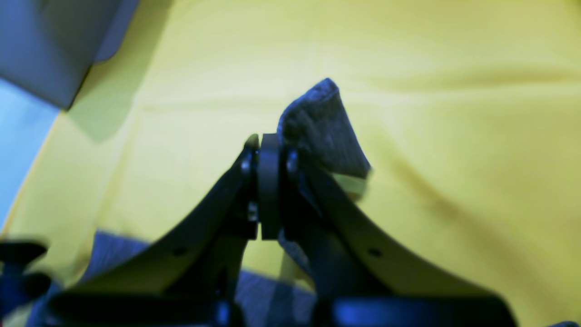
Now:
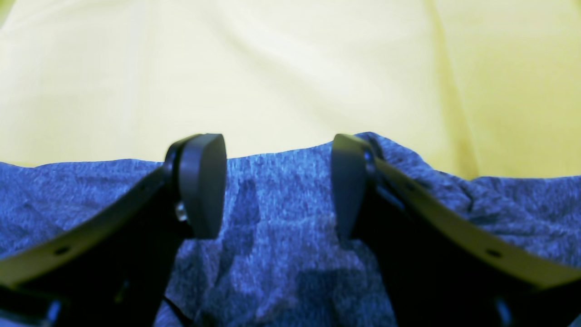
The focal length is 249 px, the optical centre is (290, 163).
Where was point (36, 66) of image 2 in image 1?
[183, 160]
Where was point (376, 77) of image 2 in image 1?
out of view
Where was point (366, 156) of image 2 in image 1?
moved
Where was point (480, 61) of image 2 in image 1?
out of view
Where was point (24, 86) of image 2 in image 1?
[171, 179]
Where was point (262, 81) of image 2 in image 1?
[442, 235]
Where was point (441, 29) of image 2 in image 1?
out of view
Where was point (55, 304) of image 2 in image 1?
on the gripper
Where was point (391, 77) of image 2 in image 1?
out of view
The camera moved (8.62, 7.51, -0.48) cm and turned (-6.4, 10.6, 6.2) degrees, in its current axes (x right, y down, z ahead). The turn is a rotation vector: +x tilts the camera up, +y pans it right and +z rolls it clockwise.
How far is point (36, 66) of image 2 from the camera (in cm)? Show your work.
Same point in image 1: (183, 160)
Lens distortion: too large to triangulate
Depth by eye ≈ 22.9 cm
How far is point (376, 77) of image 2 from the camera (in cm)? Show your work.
Same point in image 1: out of view, so can't triangulate
Depth by eye ≈ 15.5 cm
